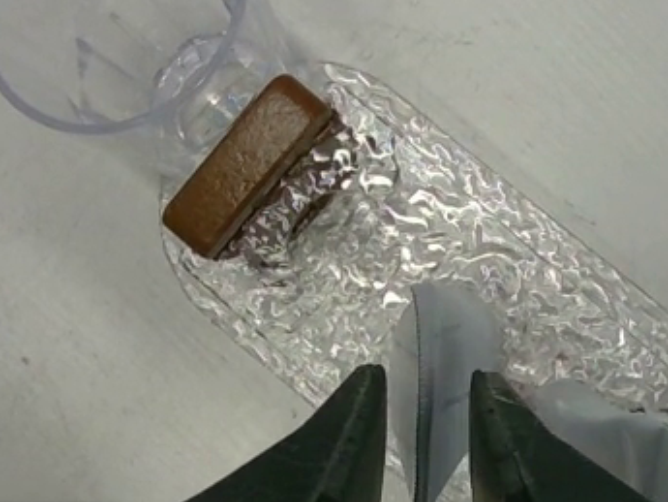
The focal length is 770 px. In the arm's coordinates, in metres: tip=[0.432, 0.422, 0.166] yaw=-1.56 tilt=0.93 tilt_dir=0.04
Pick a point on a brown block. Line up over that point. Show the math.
Brown block: pixel (277, 128)
Going straight down, the gripper lands at: (442, 363)
Offset right in the image ≈ -0.047 m
Offset up in the image ≈ 0.071 m
Image right, in the arm's axes = (cos(yaw), sin(yaw)) = (cos(-1.56), sin(-1.56)) = (0.011, -1.000)
Image up, in the arm's axes = (-sin(yaw), cos(yaw)) = (1.000, 0.011)
Move = offset right * image right + offset up * image up = -0.047 * (0.011, -1.000) + 0.071 * (1.000, 0.011) = (0.070, 0.048) m
Target = tip + move = (0.432, 0.422) + (0.070, 0.048) = (0.502, 0.470) m
Length of the move = sqrt(0.070^2 + 0.048^2) = 0.085 m
Already lined up (within 0.02 m)? 0.085 >= 0.02, so no
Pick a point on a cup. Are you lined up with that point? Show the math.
Cup: pixel (122, 14)
Going straight down, the gripper lands at: (442, 363)
Offset right in the image ≈ -0.115 m
Offset up in the image ≈ 0.124 m
Image right, in the arm's axes = (cos(yaw), sin(yaw)) = (cos(-1.56), sin(-1.56)) = (0.011, -1.000)
Image up, in the arm's axes = (-sin(yaw), cos(yaw)) = (1.000, 0.011)
Move = offset right * image right + offset up * image up = -0.115 * (0.011, -1.000) + 0.124 * (1.000, 0.011) = (0.123, 0.116) m
Target = tip + move = (0.432, 0.422) + (0.123, 0.116) = (0.555, 0.538) m
Length of the move = sqrt(0.123^2 + 0.116^2) = 0.169 m
Lined up (within 0.02 m)? 0.169 >= 0.02, so no
